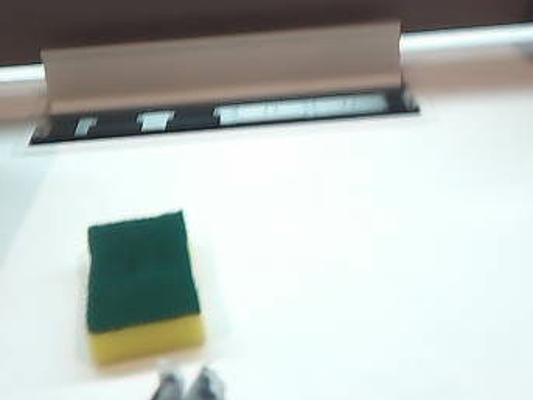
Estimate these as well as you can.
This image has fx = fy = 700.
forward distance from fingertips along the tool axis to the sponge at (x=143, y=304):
25 cm.
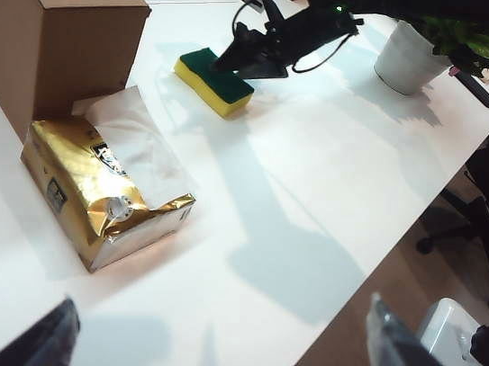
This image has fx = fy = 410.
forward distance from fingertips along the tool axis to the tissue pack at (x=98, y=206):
21 cm.
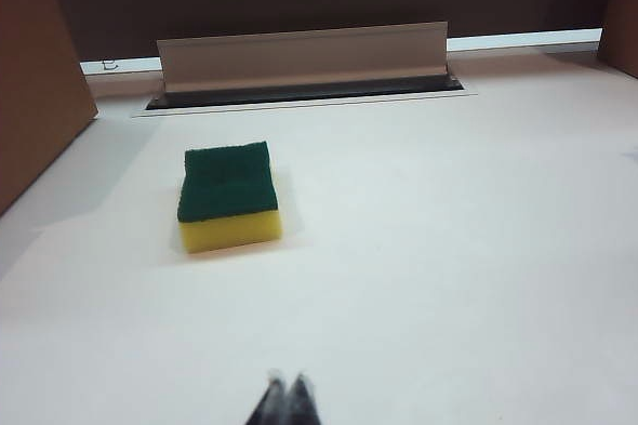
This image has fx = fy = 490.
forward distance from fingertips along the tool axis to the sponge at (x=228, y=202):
23 cm.
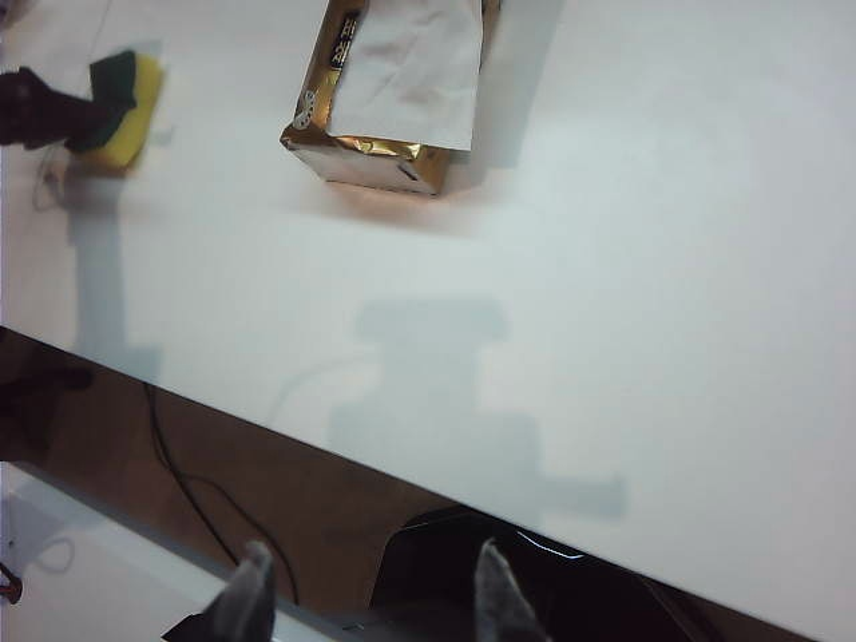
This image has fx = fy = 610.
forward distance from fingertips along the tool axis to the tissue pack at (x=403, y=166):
29 cm.
